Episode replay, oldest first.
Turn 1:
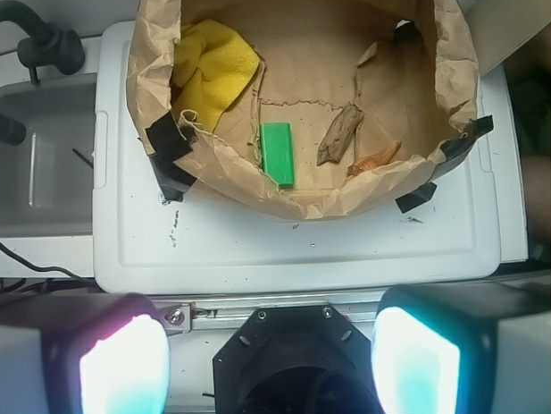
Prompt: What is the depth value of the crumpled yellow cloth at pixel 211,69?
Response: 27.6 cm

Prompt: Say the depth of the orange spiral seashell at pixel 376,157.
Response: 29.0 cm

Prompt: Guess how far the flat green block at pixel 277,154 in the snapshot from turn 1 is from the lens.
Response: 27.8 cm

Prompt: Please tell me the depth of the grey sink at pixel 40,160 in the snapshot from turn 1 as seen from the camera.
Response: 35.0 cm

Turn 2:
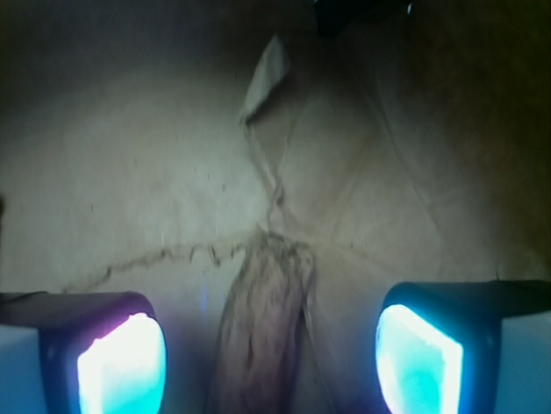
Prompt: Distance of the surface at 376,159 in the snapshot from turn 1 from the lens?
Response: 29.0 cm

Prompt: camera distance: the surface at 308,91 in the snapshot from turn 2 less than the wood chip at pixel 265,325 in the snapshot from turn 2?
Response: no

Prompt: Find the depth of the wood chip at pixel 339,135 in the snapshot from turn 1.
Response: 28.2 cm

